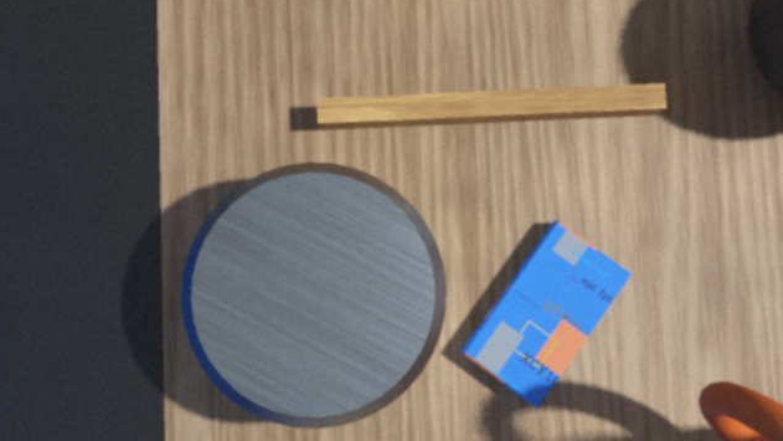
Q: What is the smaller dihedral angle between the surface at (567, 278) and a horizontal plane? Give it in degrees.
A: around 0 degrees
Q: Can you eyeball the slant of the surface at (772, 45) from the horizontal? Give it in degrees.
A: around 81 degrees
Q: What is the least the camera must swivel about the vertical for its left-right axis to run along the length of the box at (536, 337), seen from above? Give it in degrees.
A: around 54 degrees
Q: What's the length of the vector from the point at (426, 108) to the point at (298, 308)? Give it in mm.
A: around 84 millimetres
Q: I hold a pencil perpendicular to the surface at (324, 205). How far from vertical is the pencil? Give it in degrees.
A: around 0 degrees
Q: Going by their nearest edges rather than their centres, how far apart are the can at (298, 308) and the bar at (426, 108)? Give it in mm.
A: around 17 millimetres
